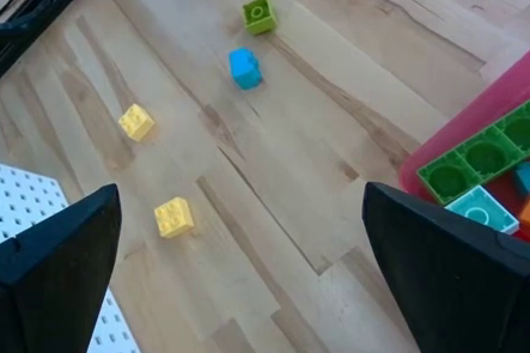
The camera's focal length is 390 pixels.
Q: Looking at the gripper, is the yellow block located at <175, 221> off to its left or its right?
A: Going by the photo, left.
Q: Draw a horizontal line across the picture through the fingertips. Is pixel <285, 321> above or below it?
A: Pixel <285, 321> appears below the fingertips in the picture.
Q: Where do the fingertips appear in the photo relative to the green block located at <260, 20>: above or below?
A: In the photo, the fingertips are below the green block located at <260, 20>.
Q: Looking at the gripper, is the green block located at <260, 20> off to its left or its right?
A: Going by the photo, right.
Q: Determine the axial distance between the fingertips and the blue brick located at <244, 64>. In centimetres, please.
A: 31.5 centimetres more.
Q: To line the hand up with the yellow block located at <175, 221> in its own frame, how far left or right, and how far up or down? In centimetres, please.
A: You'd move 5.2 centimetres to the left and 16.4 centimetres down.
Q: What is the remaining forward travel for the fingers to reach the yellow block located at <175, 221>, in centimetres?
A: Roughly 25.1 centimetres ahead of the tips.
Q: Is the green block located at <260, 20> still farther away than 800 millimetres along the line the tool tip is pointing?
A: No.
